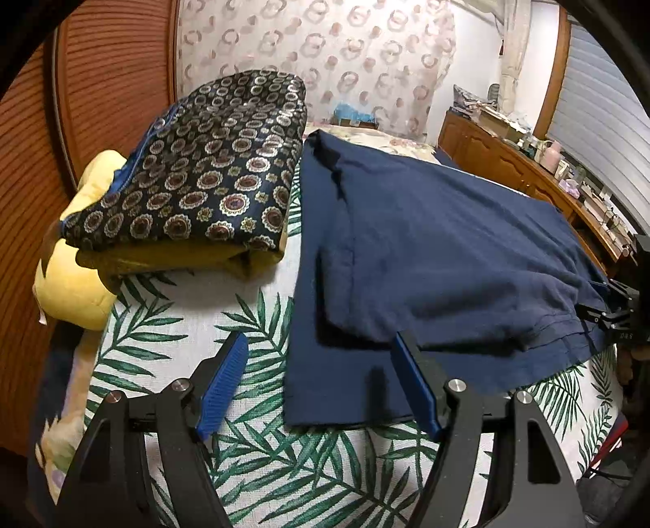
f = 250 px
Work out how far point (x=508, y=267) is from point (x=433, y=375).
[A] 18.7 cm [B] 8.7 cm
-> A
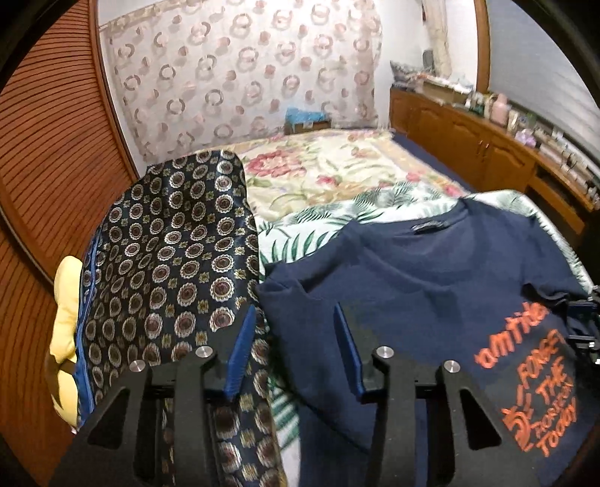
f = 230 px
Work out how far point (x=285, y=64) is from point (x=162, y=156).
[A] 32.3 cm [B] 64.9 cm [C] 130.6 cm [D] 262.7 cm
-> C
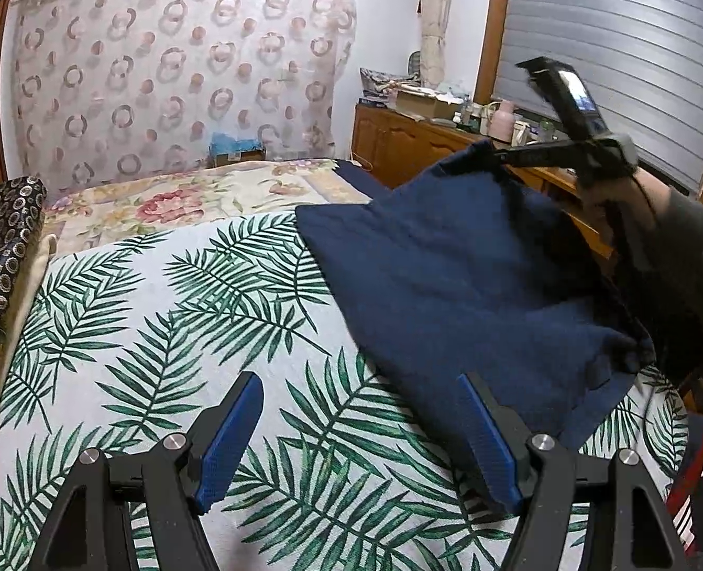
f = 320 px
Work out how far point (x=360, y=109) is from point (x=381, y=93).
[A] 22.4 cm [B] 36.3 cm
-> A
